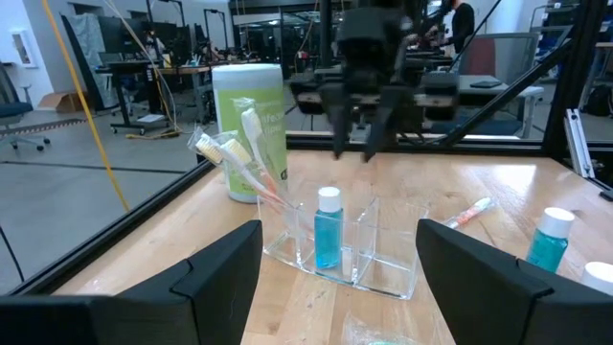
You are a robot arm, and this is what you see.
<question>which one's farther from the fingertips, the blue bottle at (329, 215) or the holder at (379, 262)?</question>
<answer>the holder</answer>
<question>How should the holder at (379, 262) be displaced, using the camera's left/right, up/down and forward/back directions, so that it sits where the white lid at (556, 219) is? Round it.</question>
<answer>right 0.13 metres; up 0.07 metres; back 0.11 metres</answer>
